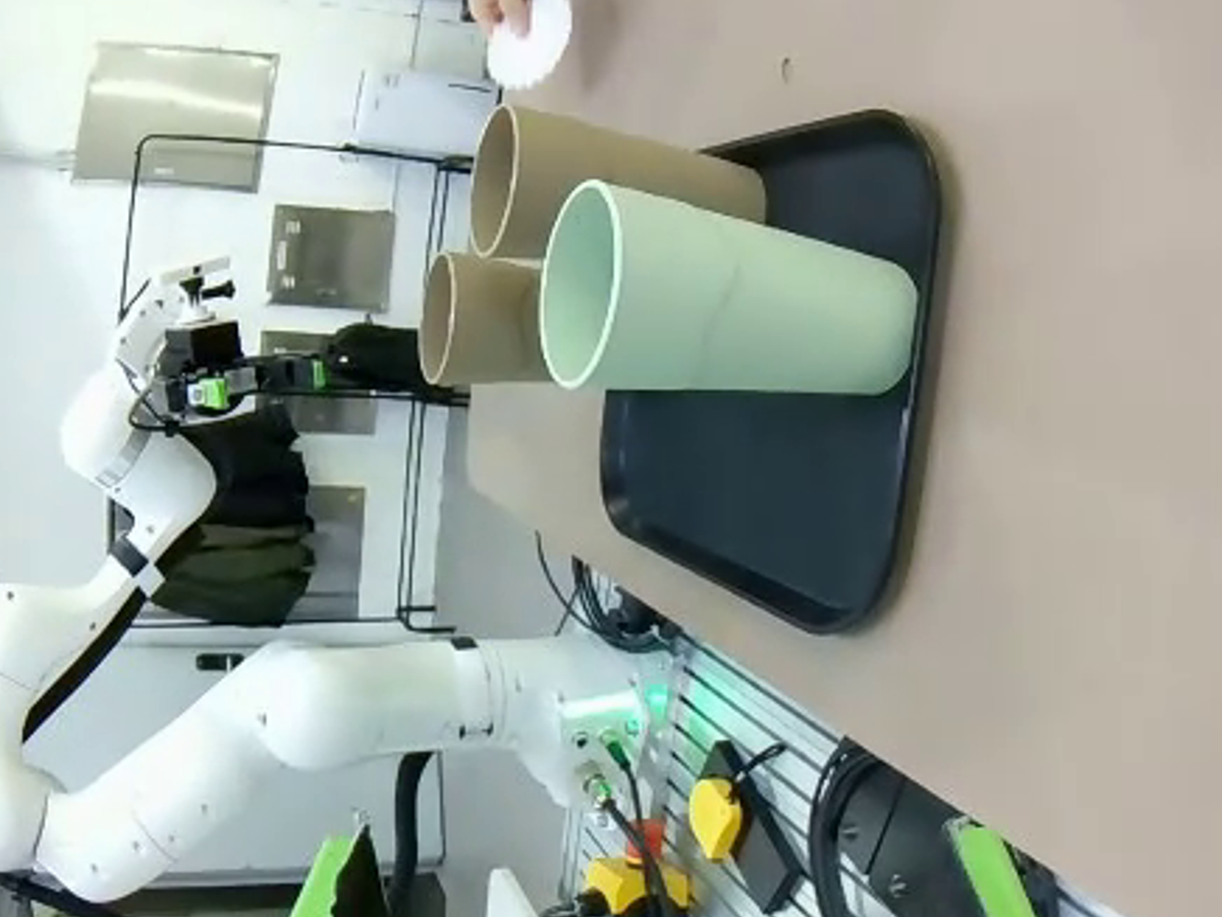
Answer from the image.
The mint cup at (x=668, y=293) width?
7.3 cm
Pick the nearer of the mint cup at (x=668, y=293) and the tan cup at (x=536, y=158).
The mint cup
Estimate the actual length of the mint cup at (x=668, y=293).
17.1 cm
